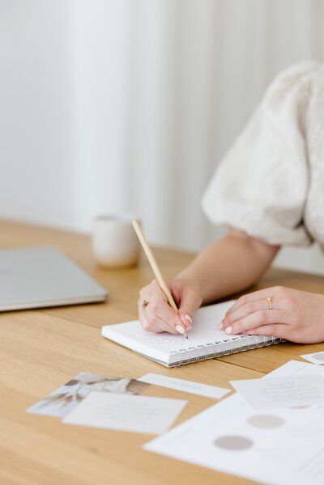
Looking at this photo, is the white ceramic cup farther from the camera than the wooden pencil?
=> Yes.
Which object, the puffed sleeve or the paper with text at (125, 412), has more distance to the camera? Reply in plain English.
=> Of the puffed sleeve and the paper with text at (125, 412), the camera is farther from the puffed sleeve.
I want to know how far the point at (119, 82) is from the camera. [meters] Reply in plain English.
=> The estimated depth of the point at (119, 82) from the camera is 2.54 m.
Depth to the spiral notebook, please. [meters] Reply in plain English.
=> Measured from the camera, the spiral notebook is 1.37 m away.
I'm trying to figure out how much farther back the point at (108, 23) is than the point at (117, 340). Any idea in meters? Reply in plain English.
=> Along the optical axis, the point at (108, 23) lies beyond the point at (117, 340) by 1.08 m.
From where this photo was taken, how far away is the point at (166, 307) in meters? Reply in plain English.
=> The point at (166, 307) sits 1.42 m from the camera.
